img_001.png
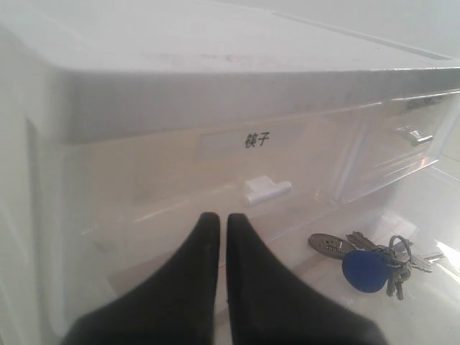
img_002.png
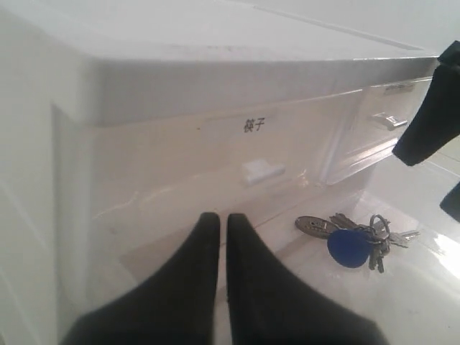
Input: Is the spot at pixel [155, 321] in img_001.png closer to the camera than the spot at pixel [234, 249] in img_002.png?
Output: yes
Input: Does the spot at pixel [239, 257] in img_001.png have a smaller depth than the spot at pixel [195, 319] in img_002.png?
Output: no
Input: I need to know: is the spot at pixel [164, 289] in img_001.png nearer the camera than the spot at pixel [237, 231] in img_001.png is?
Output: yes
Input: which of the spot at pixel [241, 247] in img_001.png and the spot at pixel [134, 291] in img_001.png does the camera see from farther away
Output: the spot at pixel [241, 247] in img_001.png
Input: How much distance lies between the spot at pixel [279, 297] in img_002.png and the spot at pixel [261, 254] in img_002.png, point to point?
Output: around 0.022 m
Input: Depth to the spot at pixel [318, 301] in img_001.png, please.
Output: around 0.062 m
